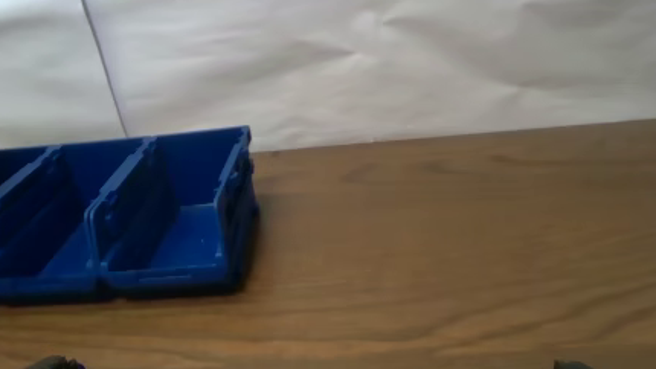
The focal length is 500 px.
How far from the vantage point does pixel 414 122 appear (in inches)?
23.85

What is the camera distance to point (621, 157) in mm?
527

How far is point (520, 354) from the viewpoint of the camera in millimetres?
309

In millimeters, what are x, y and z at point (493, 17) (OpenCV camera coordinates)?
(179, -180, 551)

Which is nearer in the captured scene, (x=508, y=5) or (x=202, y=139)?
(x=202, y=139)

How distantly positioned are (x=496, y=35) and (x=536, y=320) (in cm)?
34.5

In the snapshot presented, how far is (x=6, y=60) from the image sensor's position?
1.907ft

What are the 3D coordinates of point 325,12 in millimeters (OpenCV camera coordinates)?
(-3, -185, 550)

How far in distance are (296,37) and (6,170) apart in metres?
0.334

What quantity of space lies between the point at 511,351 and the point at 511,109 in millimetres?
361

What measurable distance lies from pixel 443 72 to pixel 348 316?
33.6 centimetres

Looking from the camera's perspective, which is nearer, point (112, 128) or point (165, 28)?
point (165, 28)

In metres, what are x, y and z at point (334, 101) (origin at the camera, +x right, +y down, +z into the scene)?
(0.008, -0.097, 0.594)

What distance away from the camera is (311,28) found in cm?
55.7

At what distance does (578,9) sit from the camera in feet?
1.800

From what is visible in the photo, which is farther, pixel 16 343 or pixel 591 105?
pixel 591 105

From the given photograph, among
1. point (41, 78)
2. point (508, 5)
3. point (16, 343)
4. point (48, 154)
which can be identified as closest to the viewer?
point (16, 343)

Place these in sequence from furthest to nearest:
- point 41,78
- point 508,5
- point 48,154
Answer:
point 41,78 → point 508,5 → point 48,154

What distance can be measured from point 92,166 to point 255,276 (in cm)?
22.1

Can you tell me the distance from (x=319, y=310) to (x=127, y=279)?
14.6 centimetres

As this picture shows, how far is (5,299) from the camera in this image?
0.393 m

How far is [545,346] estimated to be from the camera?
31.3 cm

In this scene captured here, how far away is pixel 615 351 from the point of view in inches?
11.97
